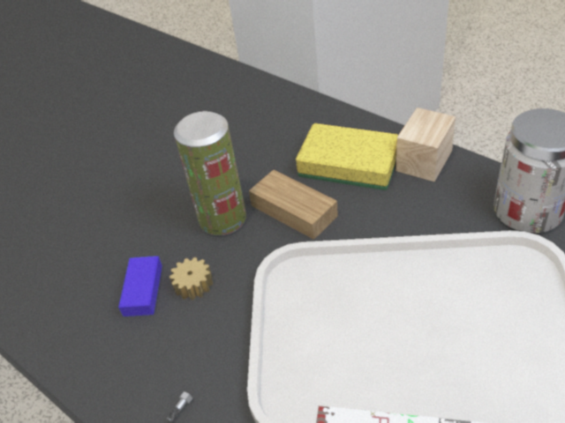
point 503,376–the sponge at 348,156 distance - 300 millimetres
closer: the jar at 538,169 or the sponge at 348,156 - The jar
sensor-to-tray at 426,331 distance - 586 millimetres
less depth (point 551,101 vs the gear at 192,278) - The gear at 192,278
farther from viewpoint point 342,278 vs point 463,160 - Point 463,160
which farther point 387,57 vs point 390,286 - Point 387,57
